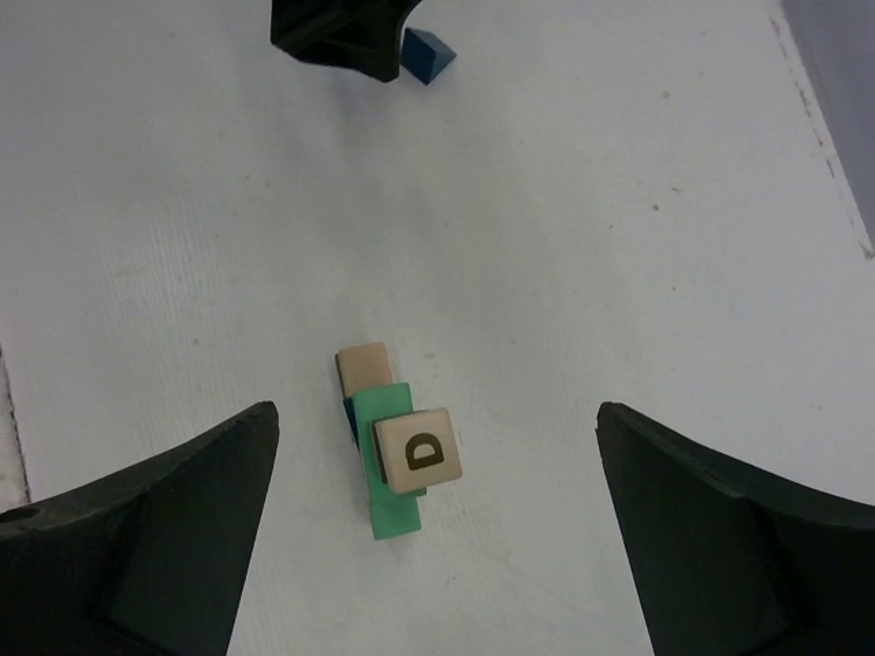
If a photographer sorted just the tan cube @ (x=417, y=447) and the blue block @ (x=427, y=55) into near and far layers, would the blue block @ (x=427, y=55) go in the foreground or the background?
the background

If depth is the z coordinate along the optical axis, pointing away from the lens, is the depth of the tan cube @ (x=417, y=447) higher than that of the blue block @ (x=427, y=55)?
no

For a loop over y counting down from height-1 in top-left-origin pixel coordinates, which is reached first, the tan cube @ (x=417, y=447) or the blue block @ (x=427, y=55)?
the tan cube

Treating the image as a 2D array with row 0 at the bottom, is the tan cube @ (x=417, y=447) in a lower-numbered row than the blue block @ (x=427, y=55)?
yes

